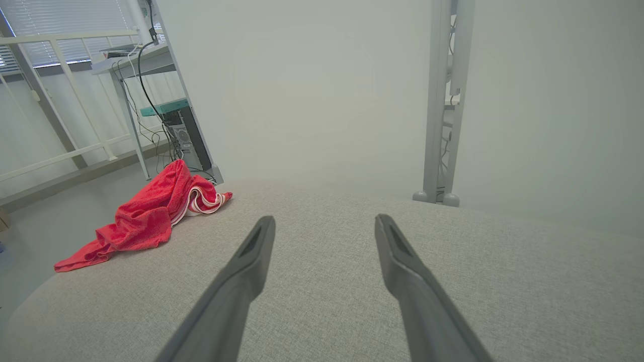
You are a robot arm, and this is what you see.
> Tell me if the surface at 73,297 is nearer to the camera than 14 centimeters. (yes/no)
no
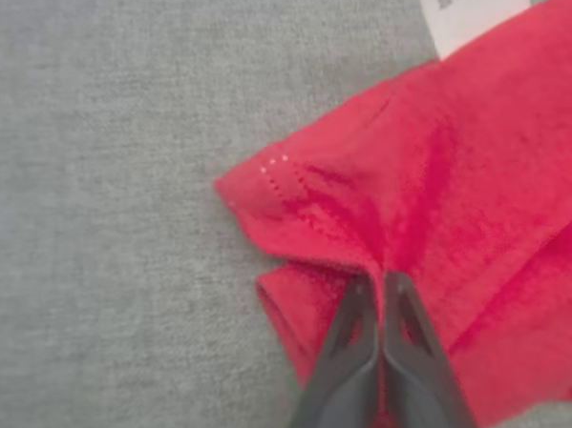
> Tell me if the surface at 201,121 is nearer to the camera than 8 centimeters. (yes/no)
no
